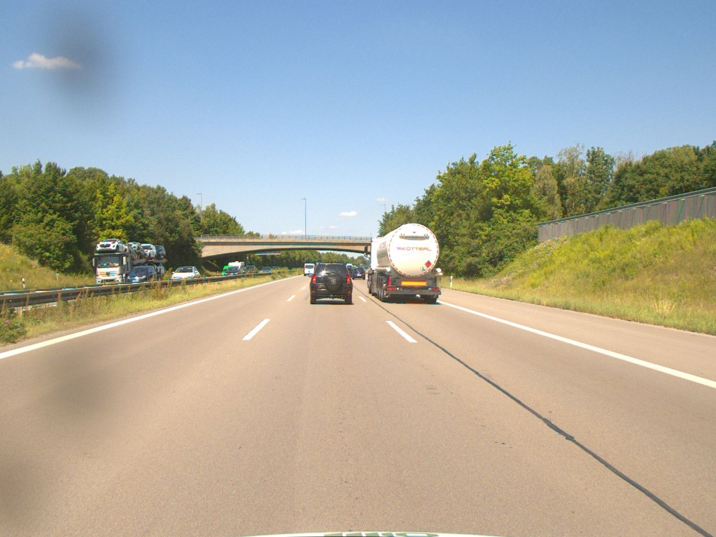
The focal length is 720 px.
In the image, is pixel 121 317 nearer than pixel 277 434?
No

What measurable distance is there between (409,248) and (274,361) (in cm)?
1965

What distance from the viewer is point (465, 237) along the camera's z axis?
69579 millimetres

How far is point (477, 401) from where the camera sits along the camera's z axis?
336 inches

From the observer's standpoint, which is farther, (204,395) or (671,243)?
(671,243)

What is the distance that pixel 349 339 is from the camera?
15.4 m

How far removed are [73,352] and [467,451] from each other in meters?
8.59

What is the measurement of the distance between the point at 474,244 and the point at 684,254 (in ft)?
116

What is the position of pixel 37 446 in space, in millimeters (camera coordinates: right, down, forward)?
(-2673, 1417, 5985)

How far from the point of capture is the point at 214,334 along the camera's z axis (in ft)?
52.8

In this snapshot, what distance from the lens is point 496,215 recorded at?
66456mm

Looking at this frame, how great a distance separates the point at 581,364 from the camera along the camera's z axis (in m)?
12.1

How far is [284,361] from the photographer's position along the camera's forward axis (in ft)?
38.2

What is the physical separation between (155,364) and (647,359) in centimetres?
844

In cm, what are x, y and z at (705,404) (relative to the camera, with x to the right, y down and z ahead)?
(409, 153, 859)

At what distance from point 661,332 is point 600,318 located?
540 centimetres

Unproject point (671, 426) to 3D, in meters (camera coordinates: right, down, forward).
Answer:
(3.12, 1.50, 7.28)

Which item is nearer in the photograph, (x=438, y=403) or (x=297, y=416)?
(x=297, y=416)

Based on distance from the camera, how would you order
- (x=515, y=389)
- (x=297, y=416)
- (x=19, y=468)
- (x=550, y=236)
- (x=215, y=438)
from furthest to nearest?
(x=550, y=236) → (x=515, y=389) → (x=297, y=416) → (x=215, y=438) → (x=19, y=468)

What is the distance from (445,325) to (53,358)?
10938 mm

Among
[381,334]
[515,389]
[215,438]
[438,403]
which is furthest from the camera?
[381,334]

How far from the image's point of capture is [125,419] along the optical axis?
712 centimetres

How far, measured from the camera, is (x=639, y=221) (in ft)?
145
